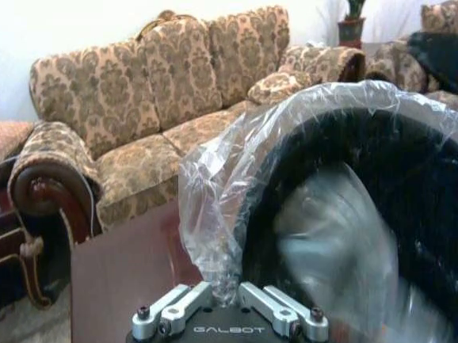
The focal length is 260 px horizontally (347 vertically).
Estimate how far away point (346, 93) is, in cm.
24.8
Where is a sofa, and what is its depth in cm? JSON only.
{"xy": [172, 102], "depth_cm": 194.9}
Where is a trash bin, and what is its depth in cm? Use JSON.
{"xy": [363, 206], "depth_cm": 27.0}
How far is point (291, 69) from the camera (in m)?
2.075
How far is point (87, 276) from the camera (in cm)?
80.4
